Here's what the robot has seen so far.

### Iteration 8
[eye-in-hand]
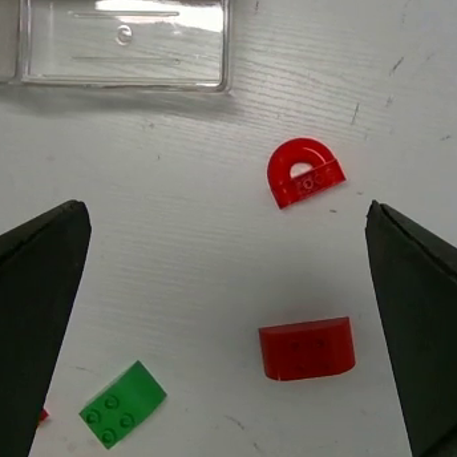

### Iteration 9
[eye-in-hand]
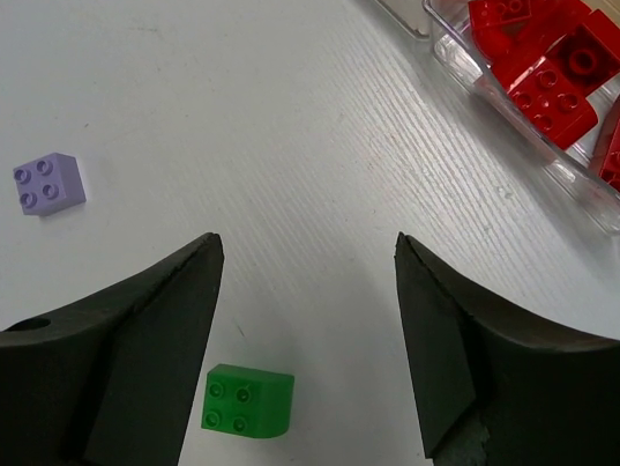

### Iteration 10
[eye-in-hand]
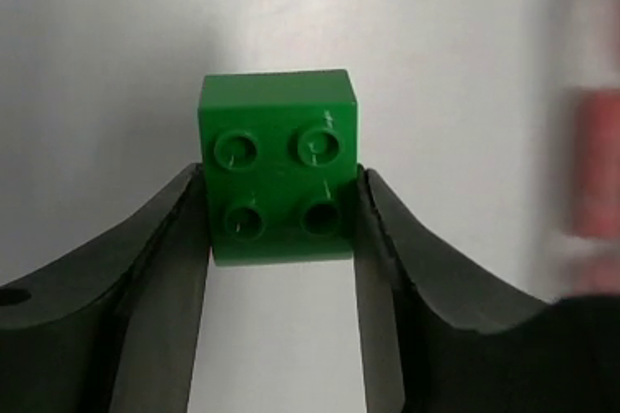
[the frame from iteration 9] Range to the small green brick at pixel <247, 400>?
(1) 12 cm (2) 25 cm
(2)
